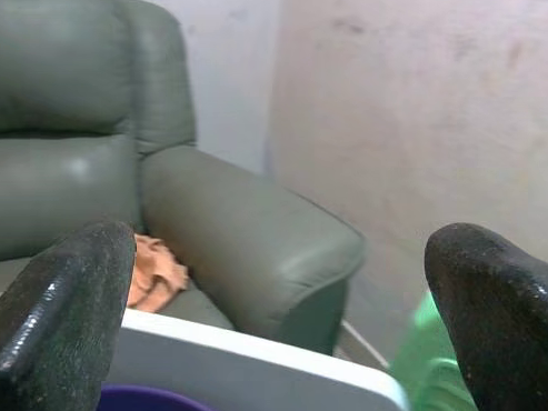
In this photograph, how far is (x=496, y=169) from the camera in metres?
0.844

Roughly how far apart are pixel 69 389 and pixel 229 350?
32.4 cm

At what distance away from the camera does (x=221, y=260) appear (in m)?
0.784

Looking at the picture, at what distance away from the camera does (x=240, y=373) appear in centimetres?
37.9

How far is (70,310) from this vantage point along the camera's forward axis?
0.212 feet

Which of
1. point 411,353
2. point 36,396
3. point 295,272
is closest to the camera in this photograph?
point 36,396

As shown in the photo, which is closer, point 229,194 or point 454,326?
point 454,326

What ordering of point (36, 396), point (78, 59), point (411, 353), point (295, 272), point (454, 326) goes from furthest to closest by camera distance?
point (78, 59), point (295, 272), point (411, 353), point (454, 326), point (36, 396)

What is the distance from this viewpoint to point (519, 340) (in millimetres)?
70

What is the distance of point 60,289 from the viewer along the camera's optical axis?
0.065m

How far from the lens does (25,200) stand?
33.35 inches

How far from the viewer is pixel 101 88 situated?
922mm

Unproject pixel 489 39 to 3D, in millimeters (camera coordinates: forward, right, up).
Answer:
(831, 380, 294)

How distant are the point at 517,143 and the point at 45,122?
89.2cm

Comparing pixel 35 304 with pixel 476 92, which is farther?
pixel 476 92

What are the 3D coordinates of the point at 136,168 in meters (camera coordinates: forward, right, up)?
(0.990, -0.309, 0.083)

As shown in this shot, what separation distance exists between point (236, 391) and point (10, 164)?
0.719 m

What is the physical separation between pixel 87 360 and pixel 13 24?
96.6 cm

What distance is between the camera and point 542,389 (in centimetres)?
6.7

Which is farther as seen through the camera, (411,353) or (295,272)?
(295,272)

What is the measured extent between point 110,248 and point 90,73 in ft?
3.059

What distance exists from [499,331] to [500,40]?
87.8 centimetres

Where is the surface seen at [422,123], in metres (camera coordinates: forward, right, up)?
(0.962, 0.307, 0.169)
